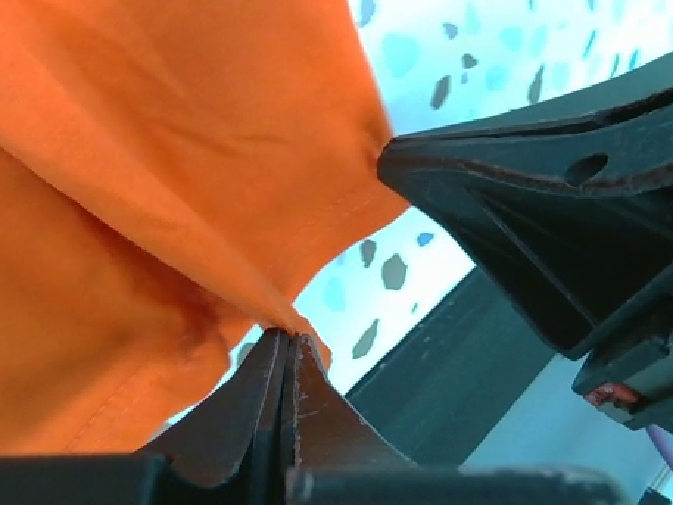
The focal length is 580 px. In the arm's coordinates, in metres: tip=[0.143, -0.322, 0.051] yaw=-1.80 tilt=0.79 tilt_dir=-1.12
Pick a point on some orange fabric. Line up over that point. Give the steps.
Orange fabric: pixel (61, 109)
Going straight down, the gripper lands at: (223, 295)
Offset right in the image ≈ -0.039 m
Offset up in the image ≈ 0.059 m
Image right, in the arm's axes = (cos(yaw), sin(yaw)) = (cos(-1.80), sin(-1.80)) = (-0.227, -0.974)
Image up, in the arm's axes = (-sin(yaw), cos(yaw)) = (0.974, -0.227)
Move = offset right × image right + offset up × image up = -0.039 × (-0.227, -0.974) + 0.059 × (0.974, -0.227) = (0.066, 0.025) m
Target = tip + move = (0.143, -0.322) + (0.066, 0.025) = (0.209, -0.297) m
Distance to move = √(0.066² + 0.025²) = 0.071 m
Lined up already (within 0.02 m)? 0.071 ≥ 0.02, so no
